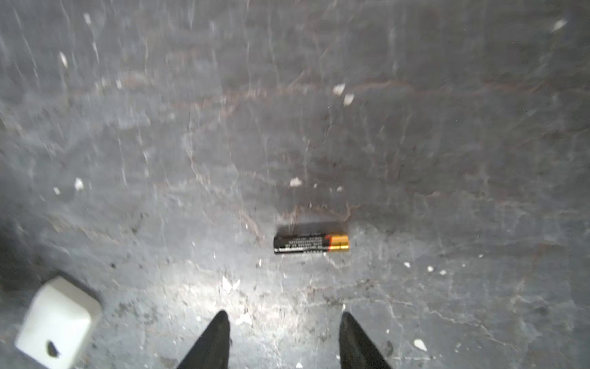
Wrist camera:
From this vantage point, how far off is the counter at pixel (467, 164) in m? A rough figure will do.

0.13 m

Work out how far pixel (553, 147) is from the camera's viewpoint. Report lengths in m. A rough figure will do.

0.13 m

the depth at the battery at pixel (311, 244) in m? A rough figure will do.

0.14 m

Distance, the battery at pixel (311, 244) to pixel (332, 149) in m? A rough figure will do.

0.05 m

Looking at this photo, what's the depth of pixel (504, 139) in m? A rough figure will do.

0.13 m

Pixel (342, 227) — depth in m? A rough figure will do.

0.14 m

Let me check the distance from pixel (504, 139) to the counter at pixel (467, 164). Report lengths in m. A rough figure will do.

0.02 m

